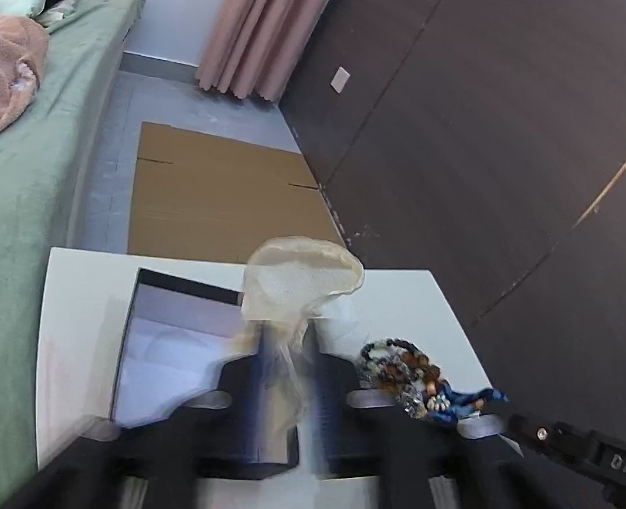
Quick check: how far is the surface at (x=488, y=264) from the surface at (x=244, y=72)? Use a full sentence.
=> Measured in 3D, the distance from the surface at (x=488, y=264) to the surface at (x=244, y=72) is 128.4cm.
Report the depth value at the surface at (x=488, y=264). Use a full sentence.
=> The surface at (x=488, y=264) appears at a camera distance of 76.1cm.
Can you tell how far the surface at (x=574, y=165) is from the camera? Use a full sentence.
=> The image puts the surface at (x=574, y=165) at a depth of 58.4cm.
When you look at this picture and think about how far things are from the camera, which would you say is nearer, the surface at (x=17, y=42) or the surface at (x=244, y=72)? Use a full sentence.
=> Out of the surface at (x=17, y=42) and the surface at (x=244, y=72), closest to the camera is the surface at (x=17, y=42).
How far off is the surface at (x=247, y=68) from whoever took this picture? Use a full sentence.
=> The depth of the surface at (x=247, y=68) is 142.7cm.
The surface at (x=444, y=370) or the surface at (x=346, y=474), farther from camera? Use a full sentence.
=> When the surface at (x=444, y=370) and the surface at (x=346, y=474) are compared by camera distance, the farther is the surface at (x=444, y=370).
